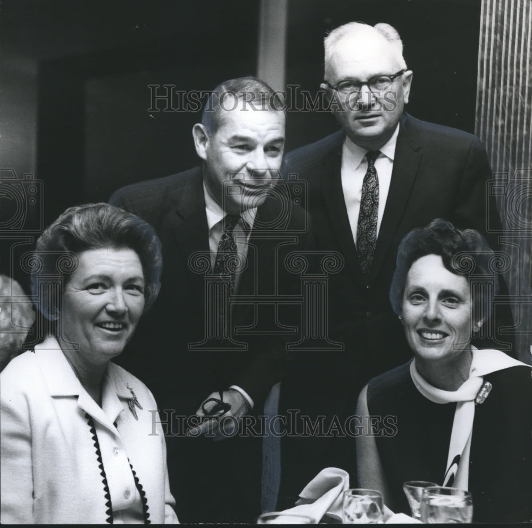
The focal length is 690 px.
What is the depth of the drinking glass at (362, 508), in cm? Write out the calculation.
Edges: (342, 505), (384, 505)
Physical span: about 22.0 cm
Span in pixels = 384 - 342 = 42 px
Depth = focal length * physical span / span in pixels = 690 * 22.0 / 42 = 361.4 cm
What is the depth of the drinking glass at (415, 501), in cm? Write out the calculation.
Edges: (419, 480), (419, 519)
Physical span: about 20.7 cm
Span in pixels = 519 - 480 = 39 px
Depth = focal length * physical span / span in pixels = 690 * 20.7 / 39 = 366.2 cm
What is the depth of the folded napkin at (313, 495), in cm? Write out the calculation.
Edges: (284, 510), (341, 510)
Physical span: about 29.8 cm
Span in pixels = 341 - 284 = 57 px
Depth = focal length * physical span / span in pixels = 690 * 29.8 / 57 = 360.7 cm
